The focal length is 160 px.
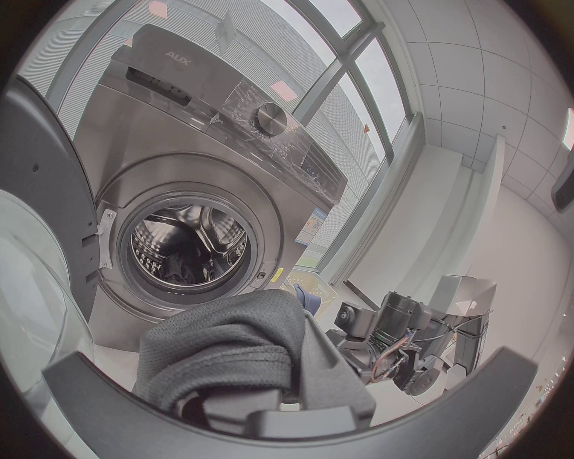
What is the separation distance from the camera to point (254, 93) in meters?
0.204

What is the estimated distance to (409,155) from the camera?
171.2 centimetres

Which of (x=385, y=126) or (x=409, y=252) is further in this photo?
(x=409, y=252)

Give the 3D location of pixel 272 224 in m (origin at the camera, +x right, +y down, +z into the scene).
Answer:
(-0.034, -0.012, 0.366)

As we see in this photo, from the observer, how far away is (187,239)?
0.548 meters

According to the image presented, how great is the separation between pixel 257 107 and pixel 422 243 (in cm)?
259.8

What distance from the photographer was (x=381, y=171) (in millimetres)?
1876

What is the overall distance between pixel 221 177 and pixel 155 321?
421 mm

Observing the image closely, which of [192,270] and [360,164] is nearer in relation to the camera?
[192,270]

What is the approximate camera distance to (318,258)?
7.009ft

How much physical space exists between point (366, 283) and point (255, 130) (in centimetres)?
256.3

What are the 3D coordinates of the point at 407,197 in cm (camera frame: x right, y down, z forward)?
(189.0, -51.0, 203.9)

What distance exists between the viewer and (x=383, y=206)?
1.837m

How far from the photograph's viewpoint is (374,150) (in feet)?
5.430

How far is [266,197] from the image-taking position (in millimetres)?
320

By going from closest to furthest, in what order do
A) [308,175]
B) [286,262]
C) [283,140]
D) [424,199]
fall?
[283,140], [308,175], [286,262], [424,199]

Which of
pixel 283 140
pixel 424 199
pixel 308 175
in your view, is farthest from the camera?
pixel 424 199

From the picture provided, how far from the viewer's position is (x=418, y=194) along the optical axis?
1924mm

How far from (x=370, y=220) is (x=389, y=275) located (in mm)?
978

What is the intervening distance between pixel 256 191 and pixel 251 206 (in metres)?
0.033

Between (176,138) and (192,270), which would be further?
(192,270)

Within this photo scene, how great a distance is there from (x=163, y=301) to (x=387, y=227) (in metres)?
2.666

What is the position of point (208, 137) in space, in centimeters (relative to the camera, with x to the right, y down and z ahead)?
(-12.3, -14.5, 20.7)
